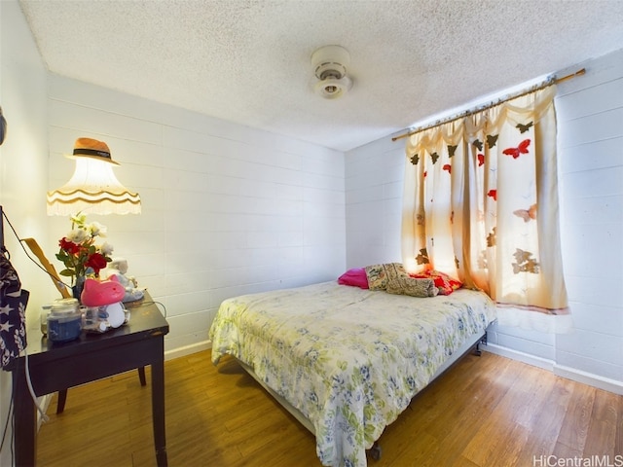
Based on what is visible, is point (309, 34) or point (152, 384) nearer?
point (152, 384)

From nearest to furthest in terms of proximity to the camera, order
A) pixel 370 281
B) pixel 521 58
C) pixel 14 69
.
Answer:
1. pixel 14 69
2. pixel 521 58
3. pixel 370 281

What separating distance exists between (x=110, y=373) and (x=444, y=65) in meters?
2.61

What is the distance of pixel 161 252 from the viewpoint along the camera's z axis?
227cm

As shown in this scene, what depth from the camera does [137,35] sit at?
153cm

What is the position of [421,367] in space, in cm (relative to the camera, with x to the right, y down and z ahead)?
(63, 76, 144)

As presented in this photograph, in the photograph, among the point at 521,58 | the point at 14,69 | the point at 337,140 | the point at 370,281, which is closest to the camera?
the point at 14,69

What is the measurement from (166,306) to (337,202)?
2.41 metres

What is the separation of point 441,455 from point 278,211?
2.46 metres

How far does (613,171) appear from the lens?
1.72 meters

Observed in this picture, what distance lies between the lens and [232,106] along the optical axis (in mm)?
2375

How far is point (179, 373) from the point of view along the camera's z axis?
209cm

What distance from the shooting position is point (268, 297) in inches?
84.5

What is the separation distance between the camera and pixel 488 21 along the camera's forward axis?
1438mm

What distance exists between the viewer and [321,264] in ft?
11.3

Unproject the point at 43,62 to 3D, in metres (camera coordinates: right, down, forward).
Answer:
(-1.85, -1.18, 1.75)

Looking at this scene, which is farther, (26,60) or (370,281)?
(370,281)

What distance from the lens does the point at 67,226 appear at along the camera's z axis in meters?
1.92

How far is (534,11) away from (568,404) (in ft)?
7.74

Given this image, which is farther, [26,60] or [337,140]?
[337,140]

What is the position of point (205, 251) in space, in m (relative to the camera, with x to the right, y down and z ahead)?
(-1.05, 0.18, 2.51)

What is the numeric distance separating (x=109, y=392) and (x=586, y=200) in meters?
3.71

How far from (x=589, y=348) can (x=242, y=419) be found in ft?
8.05
